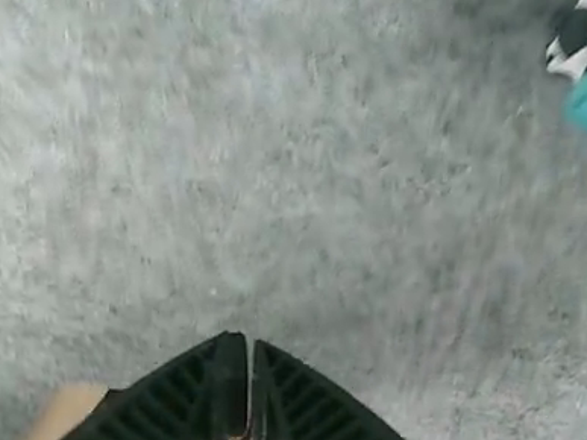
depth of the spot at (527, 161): 0.191 meters.
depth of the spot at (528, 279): 0.209 meters.
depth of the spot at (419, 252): 0.206 meters.
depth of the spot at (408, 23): 0.175 meters.
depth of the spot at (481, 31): 0.175 meters.
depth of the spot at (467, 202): 0.198 meters.
